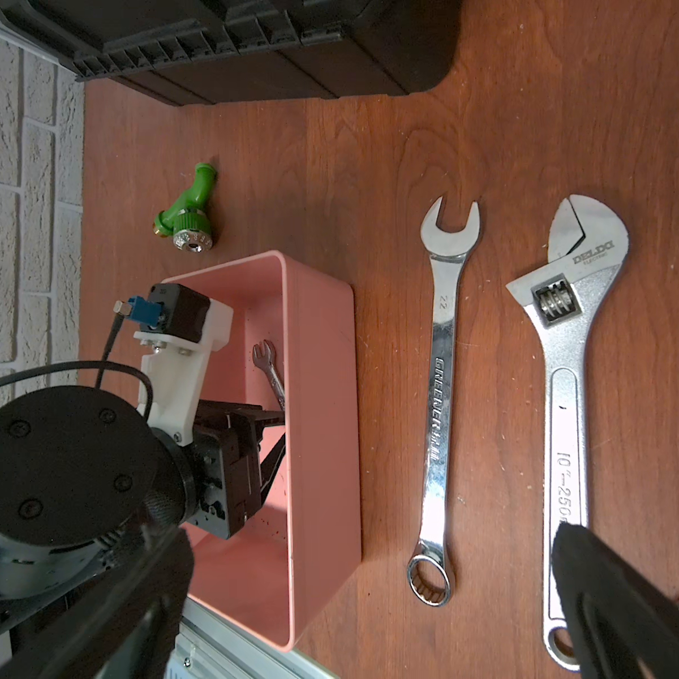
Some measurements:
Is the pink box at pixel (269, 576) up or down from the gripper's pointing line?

down

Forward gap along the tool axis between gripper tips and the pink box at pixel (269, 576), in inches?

5.0 in

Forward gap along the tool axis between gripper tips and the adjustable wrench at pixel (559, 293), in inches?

5.4 in

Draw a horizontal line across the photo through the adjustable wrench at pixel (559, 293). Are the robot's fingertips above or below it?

below

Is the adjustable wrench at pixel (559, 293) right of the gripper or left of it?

right

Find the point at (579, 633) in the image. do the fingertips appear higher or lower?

higher

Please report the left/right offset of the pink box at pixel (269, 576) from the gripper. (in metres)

0.088 m left

